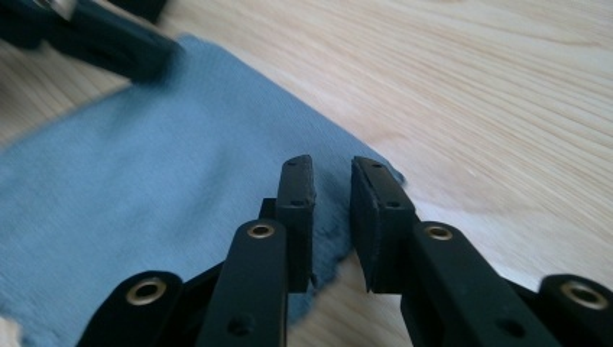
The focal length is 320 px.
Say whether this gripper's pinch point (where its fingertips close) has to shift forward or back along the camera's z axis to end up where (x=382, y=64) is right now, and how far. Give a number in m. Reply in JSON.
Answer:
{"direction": "forward", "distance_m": 0.034}

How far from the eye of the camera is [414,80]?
14.0cm

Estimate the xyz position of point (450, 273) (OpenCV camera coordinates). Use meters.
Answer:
(0.026, 0.018, 0.056)

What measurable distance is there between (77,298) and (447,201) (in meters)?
0.122

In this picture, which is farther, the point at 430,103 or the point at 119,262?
the point at 430,103

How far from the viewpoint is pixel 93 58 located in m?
0.125

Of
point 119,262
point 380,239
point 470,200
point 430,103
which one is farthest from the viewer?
point 430,103

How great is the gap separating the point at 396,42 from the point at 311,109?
63 mm

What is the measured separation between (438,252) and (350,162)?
0.159ft

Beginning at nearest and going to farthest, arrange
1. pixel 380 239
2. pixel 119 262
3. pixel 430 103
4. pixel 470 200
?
pixel 380 239
pixel 119 262
pixel 470 200
pixel 430 103

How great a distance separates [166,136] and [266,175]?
41 mm

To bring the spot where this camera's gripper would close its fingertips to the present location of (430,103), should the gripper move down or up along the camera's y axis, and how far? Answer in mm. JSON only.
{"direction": "up", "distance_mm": 36}

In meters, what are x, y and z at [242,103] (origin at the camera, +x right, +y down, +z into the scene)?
(-0.024, -0.027, 0.119)

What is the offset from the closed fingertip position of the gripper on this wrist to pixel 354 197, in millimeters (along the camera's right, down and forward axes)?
(5, 0, -22)

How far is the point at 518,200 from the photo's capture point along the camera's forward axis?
0.112m

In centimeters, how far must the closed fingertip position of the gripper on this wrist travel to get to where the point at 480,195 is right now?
5.4

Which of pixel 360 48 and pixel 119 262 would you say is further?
pixel 360 48

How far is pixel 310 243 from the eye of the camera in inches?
2.86

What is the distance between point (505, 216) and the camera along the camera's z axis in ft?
0.358

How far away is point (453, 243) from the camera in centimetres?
6.4

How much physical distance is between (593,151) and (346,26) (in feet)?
0.388

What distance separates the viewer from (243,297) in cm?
5.2

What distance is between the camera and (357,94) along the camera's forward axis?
0.138 m

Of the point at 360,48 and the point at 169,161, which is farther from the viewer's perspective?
the point at 360,48

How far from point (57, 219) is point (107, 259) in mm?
24

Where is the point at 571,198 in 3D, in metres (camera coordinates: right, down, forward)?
(0.094, 0.009, 0.111)

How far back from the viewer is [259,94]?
0.398 feet
